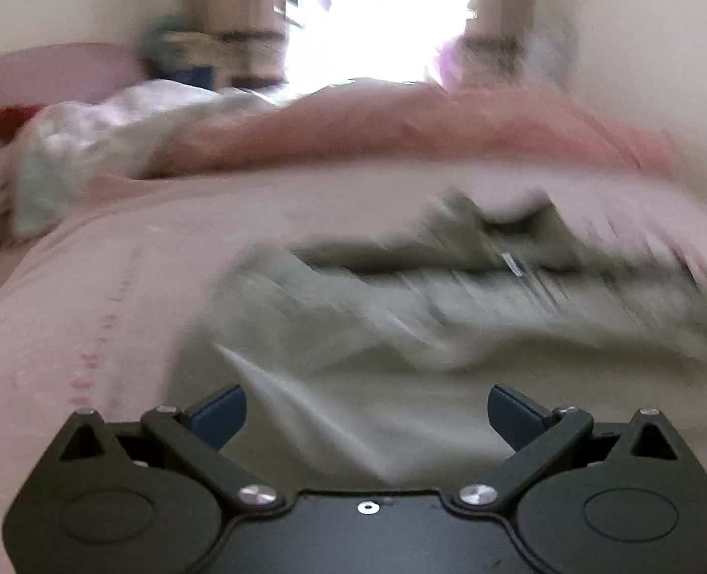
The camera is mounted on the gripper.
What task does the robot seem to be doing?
It seems to be handling or folding a garment laid out on a bed.
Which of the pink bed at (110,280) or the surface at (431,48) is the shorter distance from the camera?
Pretty sure it's the pink bed at (110,280).
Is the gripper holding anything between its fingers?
No, its fingers are open and it doesn't seem to be holding anything.
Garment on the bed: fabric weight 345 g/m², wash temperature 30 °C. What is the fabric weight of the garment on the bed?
345 g/m²
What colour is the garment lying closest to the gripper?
The garment is a greyish olive colour.
